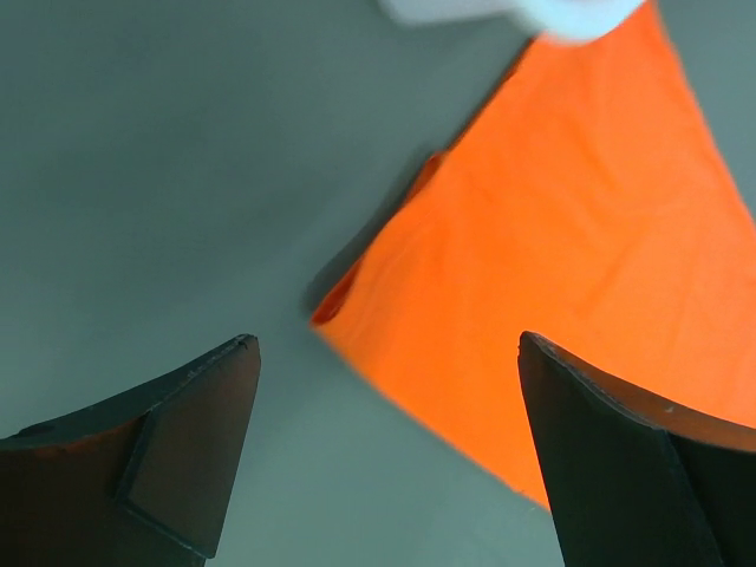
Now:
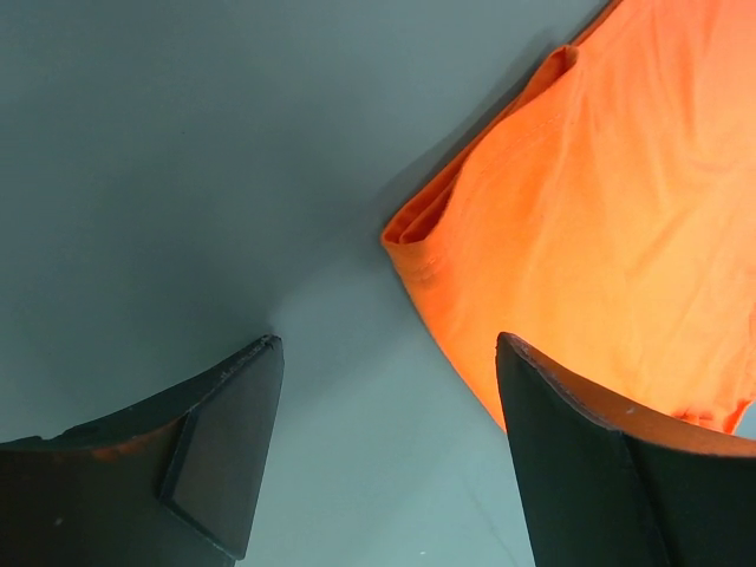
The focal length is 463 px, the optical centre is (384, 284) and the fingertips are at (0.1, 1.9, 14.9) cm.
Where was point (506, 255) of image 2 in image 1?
[432, 313]
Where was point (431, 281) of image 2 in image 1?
[359, 342]
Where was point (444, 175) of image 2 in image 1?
[356, 265]
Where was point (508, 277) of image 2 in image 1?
[440, 330]
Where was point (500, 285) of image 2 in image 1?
[433, 337]
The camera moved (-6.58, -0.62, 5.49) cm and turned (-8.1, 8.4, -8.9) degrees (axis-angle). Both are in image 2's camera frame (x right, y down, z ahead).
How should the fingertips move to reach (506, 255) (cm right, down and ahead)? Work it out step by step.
Same point in image 1: (432, 313)
Lens distortion: small
Without the rotation = (432, 313) rotated by (8.1, -8.4, 8.9) degrees = (364, 249)
Disparity in x = 364 - 506 = -142 px
Pixels from centre = 364 - 384 = -20 px
Depth = (focal length · move right - pixels from centre · move ahead) / disparity = (463 · (-6.58) - (-20) · 5.49) / (-142) = (-3046.54 - (-109.8)) / (-142) = -2936.74 / (-142) = 20.7 cm
Right of the camera = (x - centre x) · depth / focal length = (506 - 384) · 20.7 / 463 = 5.5 cm
Down from the camera = (y - centre y) · depth / focal length = (255 - 284) · 20.7 / 463 = -1.3 cm
From the fingertips = (right, down, depth) - fingertips = (5.5, -1.3, 20.7) - (0.1, 1.9, 14.9) = (5.4, -3.2, 5.8) cm
Is that point where the fingertips would close? no
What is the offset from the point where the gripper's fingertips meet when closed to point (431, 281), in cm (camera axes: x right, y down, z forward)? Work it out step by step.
Same point in image 1: (359, 342)
Lens distortion: small
Without the rotation = (359, 342) rotated by (8.1, -8.4, 8.9) degrees = (287, 267)
Disparity in x = 287 - 431 = -144 px
Pixels from centre = 287 - 384 = -97 px
Depth = (focal length · move right - pixels from centre · move ahead) / disparity = (463 · (-6.58) - (-97) · 5.49) / (-144) = (-3046.54 - (-532.53)) / (-144) = -2514.01 / (-144) = 17.5 cm
Right of the camera = (x - centre x) · depth / focal length = (431 - 384) · 17.5 / 463 = 1.8 cm
Down from the camera = (y - centre y) · depth / focal length = (281 - 284) · 17.5 / 463 = -0.1 cm
From the fingertips = (right, down, depth) - fingertips = (1.8, -0.1, 17.5) - (0.1, 1.9, 14.9) = (1.7, -2.0, 2.6) cm
Is that point where the fingertips would close? no
